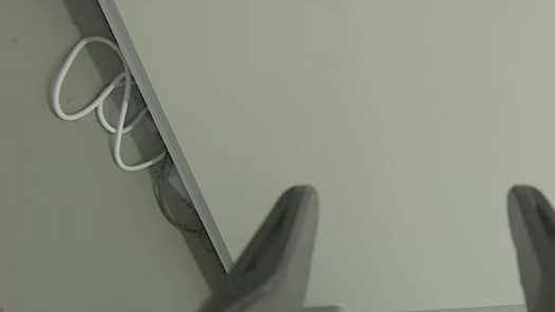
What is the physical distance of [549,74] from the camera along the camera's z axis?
23.24 inches

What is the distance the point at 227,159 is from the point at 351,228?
0.21 metres

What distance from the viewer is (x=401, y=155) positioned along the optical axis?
71.6 cm

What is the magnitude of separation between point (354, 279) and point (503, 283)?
247 millimetres

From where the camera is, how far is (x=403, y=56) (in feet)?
2.10

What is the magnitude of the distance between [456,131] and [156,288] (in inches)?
20.36

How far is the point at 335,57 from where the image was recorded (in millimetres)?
670

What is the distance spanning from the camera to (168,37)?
726 mm

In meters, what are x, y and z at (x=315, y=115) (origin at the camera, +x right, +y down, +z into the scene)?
(0.052, -0.056, 0.721)

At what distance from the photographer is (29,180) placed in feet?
2.26

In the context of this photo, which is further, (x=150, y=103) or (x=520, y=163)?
(x=150, y=103)

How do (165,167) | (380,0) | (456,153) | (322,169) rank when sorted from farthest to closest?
(165,167), (322,169), (456,153), (380,0)

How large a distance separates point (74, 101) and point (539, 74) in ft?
1.96

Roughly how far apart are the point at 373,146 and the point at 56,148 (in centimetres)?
39.0

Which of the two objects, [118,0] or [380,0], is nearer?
[380,0]

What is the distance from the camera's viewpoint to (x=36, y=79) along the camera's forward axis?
0.71m

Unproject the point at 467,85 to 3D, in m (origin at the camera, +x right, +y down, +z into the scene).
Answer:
(0.237, -0.092, 0.632)

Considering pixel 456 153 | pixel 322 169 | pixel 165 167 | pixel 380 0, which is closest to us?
pixel 380 0

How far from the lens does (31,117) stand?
70.3 centimetres

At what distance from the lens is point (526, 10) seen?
0.56 metres

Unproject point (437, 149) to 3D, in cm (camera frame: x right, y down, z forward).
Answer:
(21.6, -1.0, 69.4)

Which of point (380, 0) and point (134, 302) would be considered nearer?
point (380, 0)

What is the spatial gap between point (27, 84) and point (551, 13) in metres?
0.62
